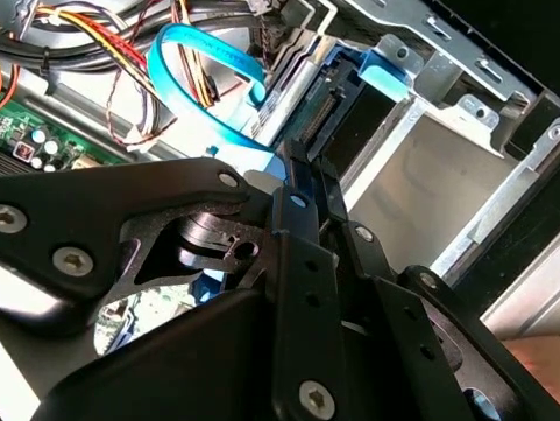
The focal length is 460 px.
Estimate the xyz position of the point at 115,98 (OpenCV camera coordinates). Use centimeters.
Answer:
(-10.7, -7.3, 29.7)

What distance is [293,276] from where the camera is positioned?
0.289 feet

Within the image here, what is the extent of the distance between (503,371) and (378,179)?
217 mm

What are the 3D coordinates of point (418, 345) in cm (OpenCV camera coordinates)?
(2.6, 2.5, 8.6)

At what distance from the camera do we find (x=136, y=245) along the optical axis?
94mm

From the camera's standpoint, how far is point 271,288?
0.088m

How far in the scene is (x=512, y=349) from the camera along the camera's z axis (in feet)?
1.310

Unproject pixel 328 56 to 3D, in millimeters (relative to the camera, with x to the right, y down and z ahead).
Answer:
(17, -54, 161)

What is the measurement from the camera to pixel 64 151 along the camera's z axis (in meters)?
0.293

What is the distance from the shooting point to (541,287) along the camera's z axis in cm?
39.1

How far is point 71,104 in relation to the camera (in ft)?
0.965

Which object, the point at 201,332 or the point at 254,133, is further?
the point at 254,133

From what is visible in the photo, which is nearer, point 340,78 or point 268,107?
point 340,78

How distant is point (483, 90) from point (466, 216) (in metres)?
0.053

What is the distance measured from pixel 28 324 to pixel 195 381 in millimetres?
27

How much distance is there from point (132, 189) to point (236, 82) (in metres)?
0.207

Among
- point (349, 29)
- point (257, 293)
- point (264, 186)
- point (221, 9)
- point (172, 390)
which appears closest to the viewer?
point (172, 390)

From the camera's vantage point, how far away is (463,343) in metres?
0.106

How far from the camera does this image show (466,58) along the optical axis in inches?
5.64

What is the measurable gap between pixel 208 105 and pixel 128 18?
0.084 meters

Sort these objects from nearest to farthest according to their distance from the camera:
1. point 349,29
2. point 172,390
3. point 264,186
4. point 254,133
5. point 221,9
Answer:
point 172,390 → point 264,186 → point 349,29 → point 254,133 → point 221,9

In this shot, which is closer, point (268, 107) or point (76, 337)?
point (76, 337)

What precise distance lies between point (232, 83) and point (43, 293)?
238mm
